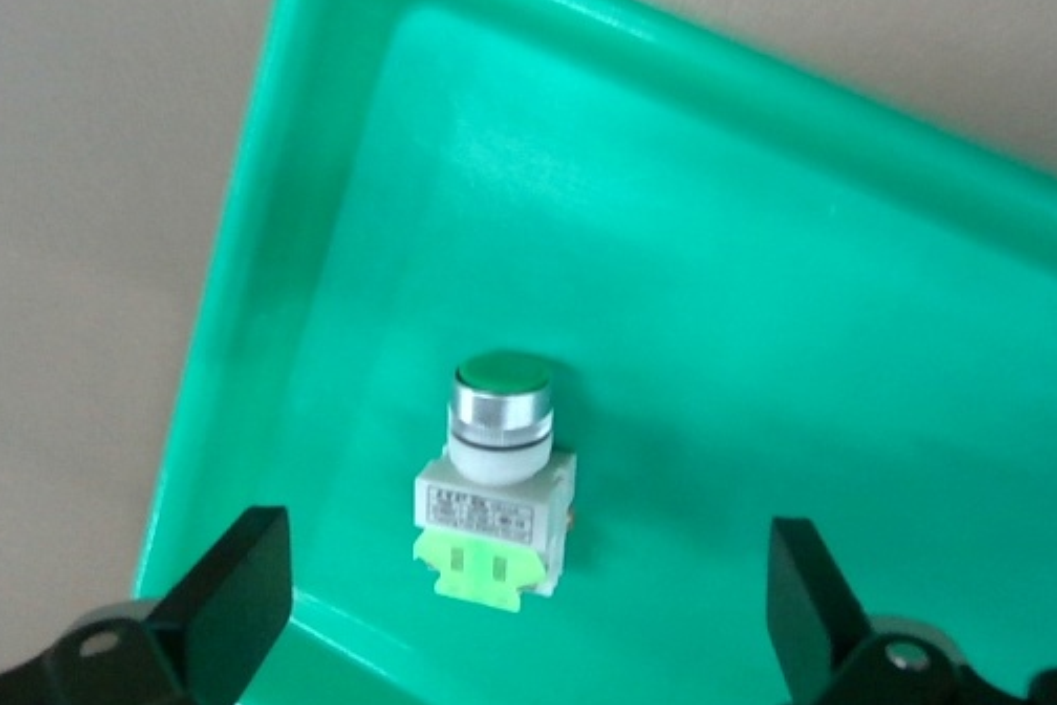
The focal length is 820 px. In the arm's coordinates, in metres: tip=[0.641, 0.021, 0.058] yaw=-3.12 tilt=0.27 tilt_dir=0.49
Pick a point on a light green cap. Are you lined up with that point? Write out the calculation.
Light green cap: at (495, 471)
Going straight down, the gripper lands at: (600, 429)
Gap right in the image ≈ -0.021 m
Gap up in the image ≈ -0.002 m
Image right, in the arm's axes = (cos(yaw), sin(yaw)) = (cos(-3.12), sin(-3.12)) = (-1.000, -0.022)
Image up, in the arm's axes = (-sin(yaw), cos(yaw)) = (0.022, -1.000)
Move = gap right · image right + gap up · image up = -0.021 · (-1.000, -0.022) + (-0.002) · (0.022, -1.000) = (0.021, 0.002) m
Target = tip + move = (0.641, 0.021) + (0.021, 0.002) = (0.662, 0.023) m
Length of the move = √(0.021² + 0.002²) = 0.021 m
Lined up (within 0.02 m)? 0.021 ≥ 0.02, so no
